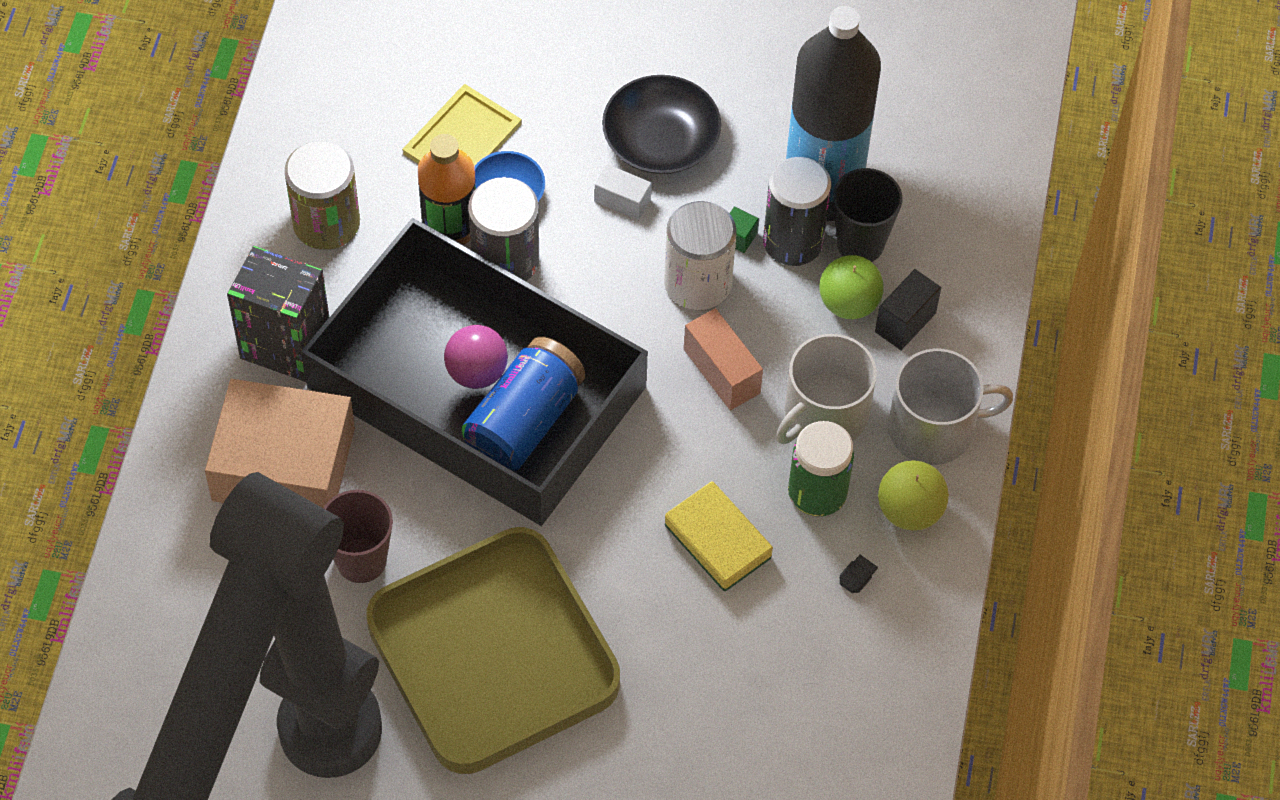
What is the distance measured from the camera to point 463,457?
9.698 ft

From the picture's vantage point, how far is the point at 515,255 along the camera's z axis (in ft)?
10.05

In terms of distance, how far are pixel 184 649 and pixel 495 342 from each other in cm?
44.7

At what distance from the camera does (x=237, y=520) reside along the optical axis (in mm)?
2417

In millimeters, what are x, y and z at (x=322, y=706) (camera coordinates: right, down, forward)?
(-298, 287, 2697)

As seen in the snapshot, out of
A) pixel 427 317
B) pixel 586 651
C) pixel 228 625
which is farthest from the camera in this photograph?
pixel 427 317

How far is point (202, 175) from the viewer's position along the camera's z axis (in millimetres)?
3974

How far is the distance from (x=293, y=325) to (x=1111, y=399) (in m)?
0.83

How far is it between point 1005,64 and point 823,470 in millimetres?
635

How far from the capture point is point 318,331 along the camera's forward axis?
9.846 feet

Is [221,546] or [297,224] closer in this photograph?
[221,546]

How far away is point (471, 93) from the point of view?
3.23 meters

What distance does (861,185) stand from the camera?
122.48 inches

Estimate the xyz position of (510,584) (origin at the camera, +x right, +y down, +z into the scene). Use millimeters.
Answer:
(-132, 189, 2941)

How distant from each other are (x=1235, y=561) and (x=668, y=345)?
39.39 inches

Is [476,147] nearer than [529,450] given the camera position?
No

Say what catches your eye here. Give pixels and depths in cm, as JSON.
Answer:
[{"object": "cup", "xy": [865, 212], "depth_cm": 314.7}, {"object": "box", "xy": [281, 440], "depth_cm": 294.5}]

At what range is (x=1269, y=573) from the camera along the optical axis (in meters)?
3.70
